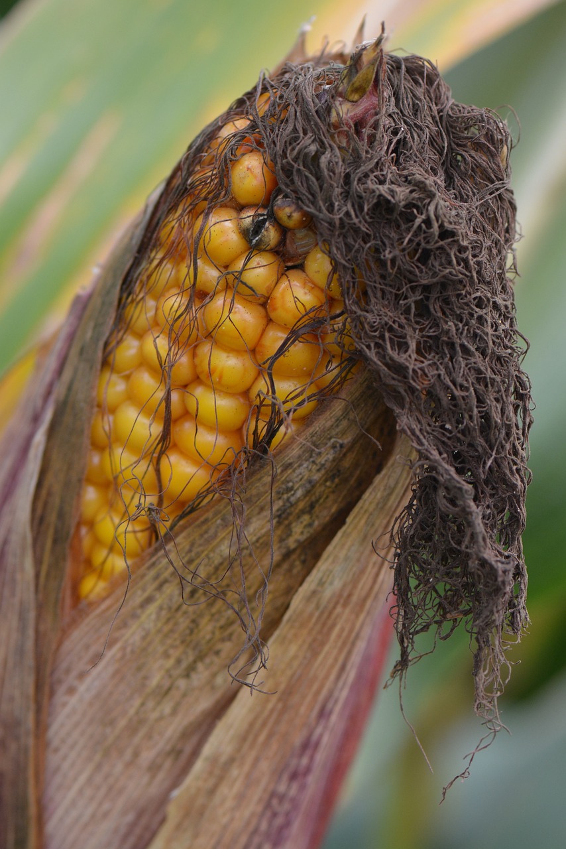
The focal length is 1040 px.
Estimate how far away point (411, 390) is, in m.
0.130
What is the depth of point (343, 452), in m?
0.137
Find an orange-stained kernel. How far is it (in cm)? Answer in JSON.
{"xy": [206, 442], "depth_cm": 13.9}
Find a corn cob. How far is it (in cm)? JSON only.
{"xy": [209, 357], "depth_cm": 13.6}
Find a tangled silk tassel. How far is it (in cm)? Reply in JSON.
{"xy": [397, 309], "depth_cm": 12.9}
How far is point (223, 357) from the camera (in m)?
0.135
